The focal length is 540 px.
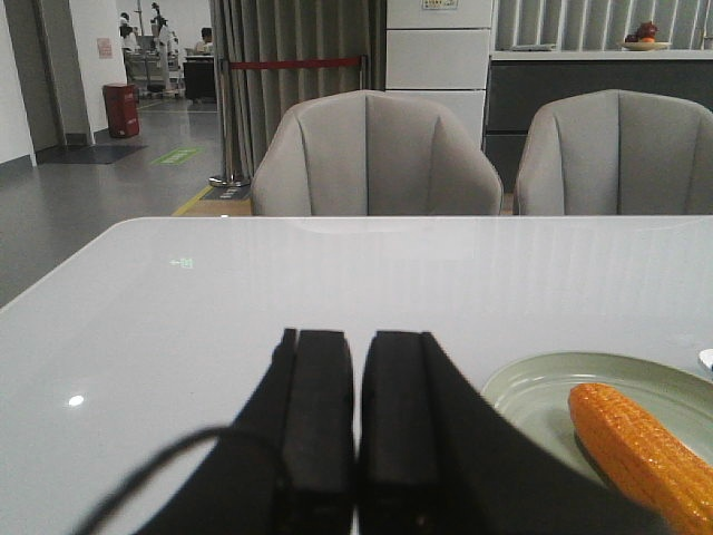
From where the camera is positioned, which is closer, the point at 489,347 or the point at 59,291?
the point at 489,347

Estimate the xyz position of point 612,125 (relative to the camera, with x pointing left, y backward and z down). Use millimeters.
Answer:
(-532, -1150, -245)

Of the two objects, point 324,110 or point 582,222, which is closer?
point 582,222

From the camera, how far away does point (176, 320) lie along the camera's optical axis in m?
0.55

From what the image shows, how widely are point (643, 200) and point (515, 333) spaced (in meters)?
0.78

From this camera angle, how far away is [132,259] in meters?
0.71

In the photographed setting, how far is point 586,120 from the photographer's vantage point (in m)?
1.14

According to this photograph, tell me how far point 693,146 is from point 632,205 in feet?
0.52

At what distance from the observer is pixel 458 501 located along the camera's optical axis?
0.07 m

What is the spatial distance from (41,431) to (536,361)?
37.2 cm

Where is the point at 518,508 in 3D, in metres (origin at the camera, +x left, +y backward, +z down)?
(-0.018, -0.062, 0.030)

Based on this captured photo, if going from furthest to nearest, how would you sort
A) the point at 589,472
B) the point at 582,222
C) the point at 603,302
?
the point at 582,222, the point at 603,302, the point at 589,472

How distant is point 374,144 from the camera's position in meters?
1.14

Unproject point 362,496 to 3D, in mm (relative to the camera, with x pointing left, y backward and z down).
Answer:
(-1, -78, 36)

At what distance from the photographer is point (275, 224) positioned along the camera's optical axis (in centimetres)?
83.8

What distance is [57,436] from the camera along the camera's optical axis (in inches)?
15.51

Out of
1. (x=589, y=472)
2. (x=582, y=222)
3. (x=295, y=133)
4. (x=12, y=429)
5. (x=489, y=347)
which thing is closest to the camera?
(x=589, y=472)

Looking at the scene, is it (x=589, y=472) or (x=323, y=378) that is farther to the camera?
(x=589, y=472)

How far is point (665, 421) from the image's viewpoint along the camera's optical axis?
39.1 centimetres

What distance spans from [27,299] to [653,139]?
1.13 meters

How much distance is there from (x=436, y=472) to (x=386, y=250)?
2.167 ft

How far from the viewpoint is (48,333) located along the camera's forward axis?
0.53 metres

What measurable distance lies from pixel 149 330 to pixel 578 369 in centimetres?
39.2
